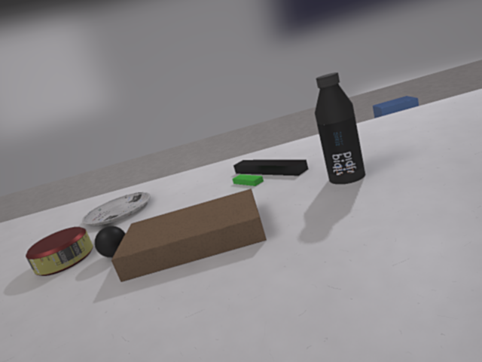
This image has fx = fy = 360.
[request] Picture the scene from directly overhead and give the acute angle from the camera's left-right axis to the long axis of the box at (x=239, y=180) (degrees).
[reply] 48 deg
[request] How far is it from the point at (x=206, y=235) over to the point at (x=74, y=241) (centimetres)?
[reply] 21.6 cm
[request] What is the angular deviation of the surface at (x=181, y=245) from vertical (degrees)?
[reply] 0 deg
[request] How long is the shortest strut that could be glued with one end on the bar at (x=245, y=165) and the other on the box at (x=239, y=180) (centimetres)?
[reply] 2.4 cm
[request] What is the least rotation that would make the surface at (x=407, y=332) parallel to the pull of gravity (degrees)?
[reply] 90 deg
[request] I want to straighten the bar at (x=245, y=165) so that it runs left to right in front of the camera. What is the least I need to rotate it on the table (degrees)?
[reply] 45 deg
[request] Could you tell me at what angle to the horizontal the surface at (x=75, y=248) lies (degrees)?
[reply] 90 deg
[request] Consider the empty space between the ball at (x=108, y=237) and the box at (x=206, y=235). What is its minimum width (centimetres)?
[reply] 0.5 cm
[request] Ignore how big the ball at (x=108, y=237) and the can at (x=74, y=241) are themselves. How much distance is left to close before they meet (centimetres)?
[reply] 3.2 cm
